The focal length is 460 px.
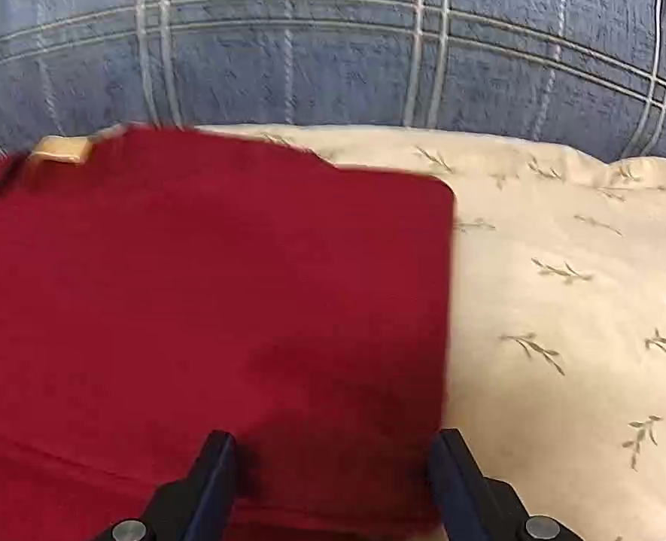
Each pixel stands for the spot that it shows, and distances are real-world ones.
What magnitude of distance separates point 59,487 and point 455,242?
0.18 metres

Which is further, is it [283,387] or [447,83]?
[447,83]

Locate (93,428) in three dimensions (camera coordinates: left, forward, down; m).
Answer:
(0.071, 0.118, 0.045)

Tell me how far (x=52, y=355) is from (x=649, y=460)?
0.21 meters

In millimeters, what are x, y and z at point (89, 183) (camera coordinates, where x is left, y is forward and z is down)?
(128, 219, -49)

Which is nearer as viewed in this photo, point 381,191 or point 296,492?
point 296,492

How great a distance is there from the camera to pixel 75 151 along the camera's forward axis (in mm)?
240

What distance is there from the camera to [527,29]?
0.23m

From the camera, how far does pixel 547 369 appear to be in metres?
0.15

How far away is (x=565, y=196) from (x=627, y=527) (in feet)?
0.57

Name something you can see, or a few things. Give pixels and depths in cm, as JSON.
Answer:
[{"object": "cream leaf-print pillow", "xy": [661, 348], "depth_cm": 15.6}]

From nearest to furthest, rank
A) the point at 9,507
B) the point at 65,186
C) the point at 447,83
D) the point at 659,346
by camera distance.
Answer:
1. the point at 9,507
2. the point at 659,346
3. the point at 65,186
4. the point at 447,83

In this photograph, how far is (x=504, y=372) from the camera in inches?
5.88

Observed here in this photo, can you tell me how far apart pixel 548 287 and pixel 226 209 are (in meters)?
0.13

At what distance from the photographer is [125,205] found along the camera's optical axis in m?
0.18

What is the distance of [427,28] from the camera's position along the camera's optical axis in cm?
23.4

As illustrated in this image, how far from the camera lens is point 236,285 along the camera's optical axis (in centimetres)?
15.1

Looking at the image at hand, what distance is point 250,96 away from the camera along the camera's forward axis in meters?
0.26
